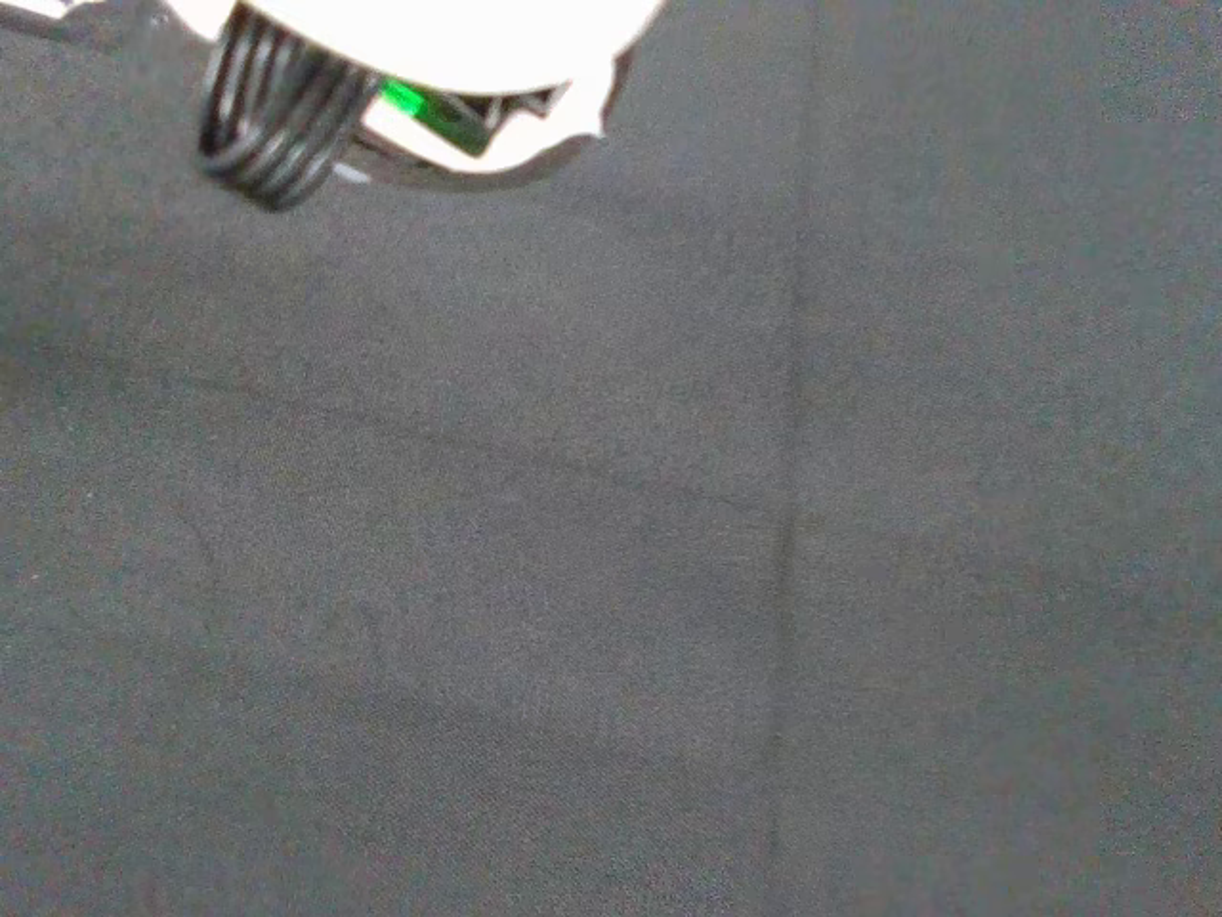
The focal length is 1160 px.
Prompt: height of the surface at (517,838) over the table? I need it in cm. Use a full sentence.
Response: Measured up from the table, the surface at (517,838) is at 0.0cm.

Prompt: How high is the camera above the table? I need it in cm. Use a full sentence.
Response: The camera is 22.9cm above the table.

